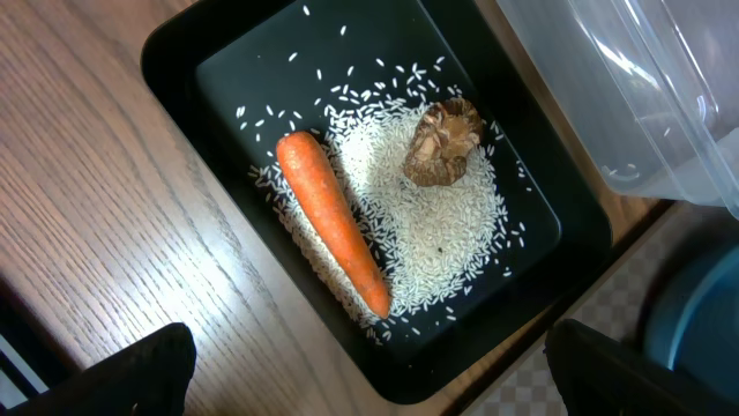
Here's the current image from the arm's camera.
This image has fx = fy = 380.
> is the spot at pixel column 65, row 102 further away than 0.1 m from cam
yes
> The spot at pixel column 439, row 303 and the spot at pixel column 311, row 140: which is further from the camera?
spot at pixel column 439, row 303
> How far does the camera sit from the spot at pixel column 230, row 385? Use m. Roughly is fine.
0.26
> How long would a straight line from the spot at pixel column 443, row 79 to the spot at pixel column 475, row 325 be? Use m. Roughly is fine.
0.18
> is the spot at pixel column 443, row 79 closer than 0.6 m to the camera
yes
> What's the distance to the spot at pixel column 717, row 368 from the camera position? Use m. Roughly is fine.
0.30
> Work out how far the spot at pixel column 475, row 325 is from the camera's viewpoint. Use m. Roughly is fine.
0.27
> Tell me how far it is between the spot at pixel column 311, row 140 and the spot at pixel column 717, row 368. Use m. Roughly is fine.
0.36
